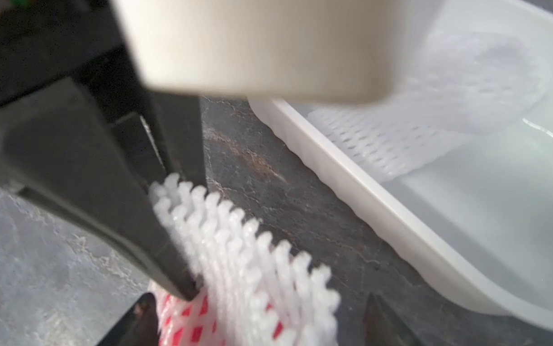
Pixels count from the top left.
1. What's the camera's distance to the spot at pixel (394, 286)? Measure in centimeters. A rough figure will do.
19
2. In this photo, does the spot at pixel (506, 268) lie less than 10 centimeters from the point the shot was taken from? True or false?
false
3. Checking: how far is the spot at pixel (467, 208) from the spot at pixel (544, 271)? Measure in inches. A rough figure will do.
2
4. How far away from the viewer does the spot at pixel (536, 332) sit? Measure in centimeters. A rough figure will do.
18
